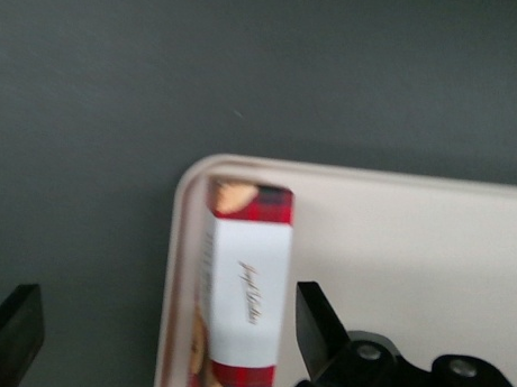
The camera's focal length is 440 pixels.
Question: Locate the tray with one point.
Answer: 419,240

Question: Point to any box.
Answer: 246,302

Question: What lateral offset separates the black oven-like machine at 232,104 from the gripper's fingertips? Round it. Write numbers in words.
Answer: not in this picture

